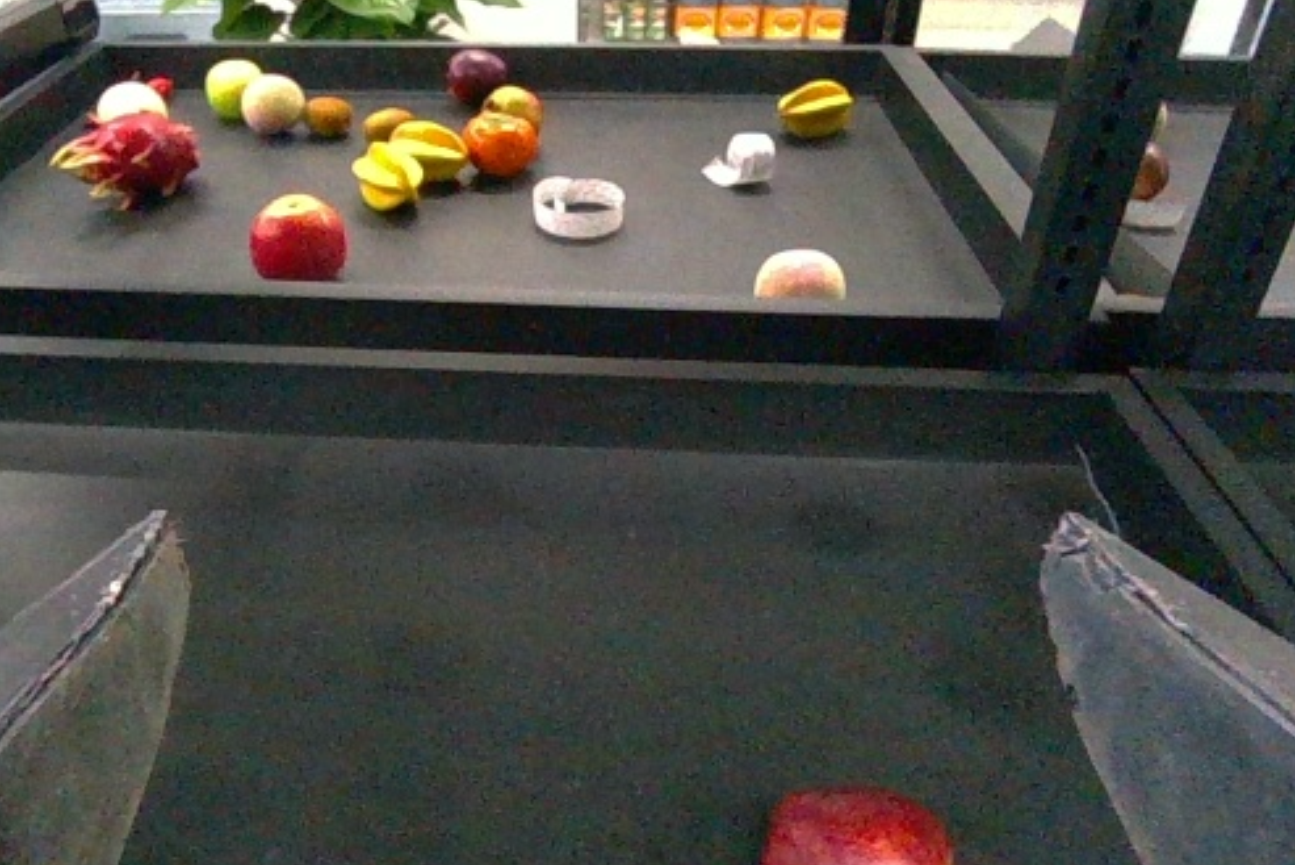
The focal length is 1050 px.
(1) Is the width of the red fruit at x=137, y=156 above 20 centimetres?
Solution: Nope
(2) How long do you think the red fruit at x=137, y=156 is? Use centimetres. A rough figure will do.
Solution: Maybe 13 centimetres.
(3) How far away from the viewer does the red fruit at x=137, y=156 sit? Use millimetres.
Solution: The depth is 1191 millimetres.
